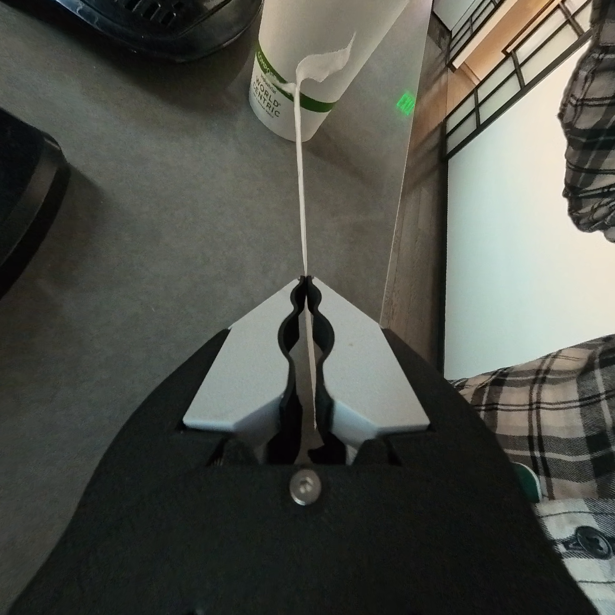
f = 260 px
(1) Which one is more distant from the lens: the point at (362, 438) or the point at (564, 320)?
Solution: the point at (564, 320)
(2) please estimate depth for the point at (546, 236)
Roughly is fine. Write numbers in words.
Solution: one hundred sixty centimetres
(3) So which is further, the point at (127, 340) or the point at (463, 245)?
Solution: the point at (463, 245)
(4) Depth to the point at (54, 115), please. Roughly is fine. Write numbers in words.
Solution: fourteen centimetres
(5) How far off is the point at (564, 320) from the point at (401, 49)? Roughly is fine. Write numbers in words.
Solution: one hundred fifty-seven centimetres
